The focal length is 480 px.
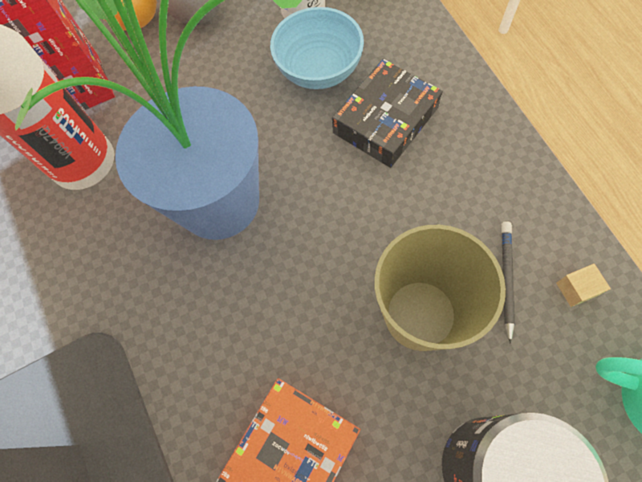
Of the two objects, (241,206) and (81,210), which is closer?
(241,206)

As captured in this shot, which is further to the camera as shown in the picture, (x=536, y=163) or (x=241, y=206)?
(x=536, y=163)

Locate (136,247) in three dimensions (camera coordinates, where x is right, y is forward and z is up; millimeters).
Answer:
(-172, 453, -6)

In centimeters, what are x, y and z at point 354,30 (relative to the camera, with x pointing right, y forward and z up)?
(3.4, 49.4, 21.5)

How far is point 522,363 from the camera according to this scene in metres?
0.395

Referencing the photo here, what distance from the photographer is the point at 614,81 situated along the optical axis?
1392 millimetres

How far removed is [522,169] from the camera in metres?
0.460

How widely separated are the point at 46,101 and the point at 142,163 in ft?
0.322

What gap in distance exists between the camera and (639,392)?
1.175 feet

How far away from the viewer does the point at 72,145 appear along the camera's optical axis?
0.428 meters

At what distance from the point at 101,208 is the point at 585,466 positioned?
44.1 centimetres

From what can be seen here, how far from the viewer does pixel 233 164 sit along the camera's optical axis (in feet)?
1.194

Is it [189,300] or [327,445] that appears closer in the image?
[327,445]

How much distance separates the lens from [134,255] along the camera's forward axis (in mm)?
450

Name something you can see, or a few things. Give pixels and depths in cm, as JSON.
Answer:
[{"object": "cup", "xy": [439, 287], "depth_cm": 41.6}, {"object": "block", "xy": [583, 285], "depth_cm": 39.4}, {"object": "bowl", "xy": [317, 46], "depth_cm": 52.2}, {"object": "pen", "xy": [508, 279], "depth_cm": 41.3}]

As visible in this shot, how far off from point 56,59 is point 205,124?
187 millimetres

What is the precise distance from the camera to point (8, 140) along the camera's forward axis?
0.404m

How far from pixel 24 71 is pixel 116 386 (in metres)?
0.253
